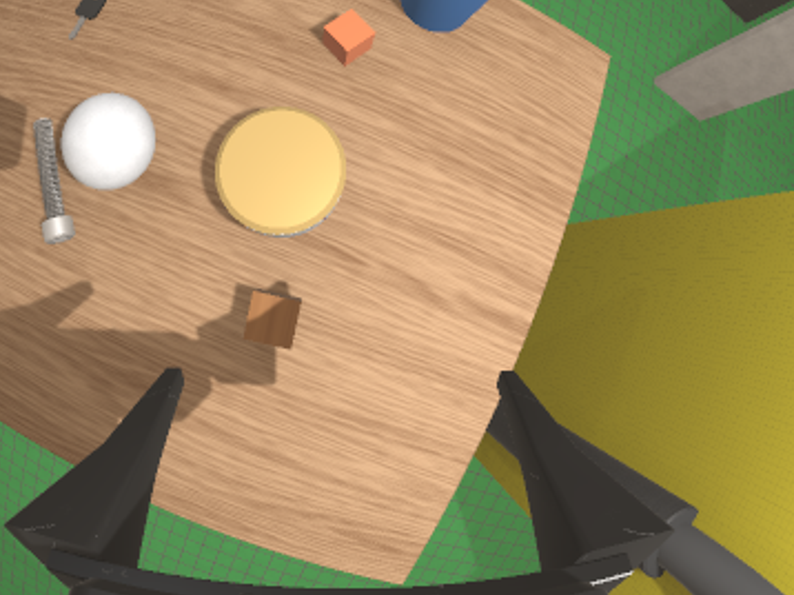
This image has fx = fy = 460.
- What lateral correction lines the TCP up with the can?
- 3.9 cm left
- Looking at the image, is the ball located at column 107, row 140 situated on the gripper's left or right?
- left
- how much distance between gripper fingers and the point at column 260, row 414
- 19.7 cm
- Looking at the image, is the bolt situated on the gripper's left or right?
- left
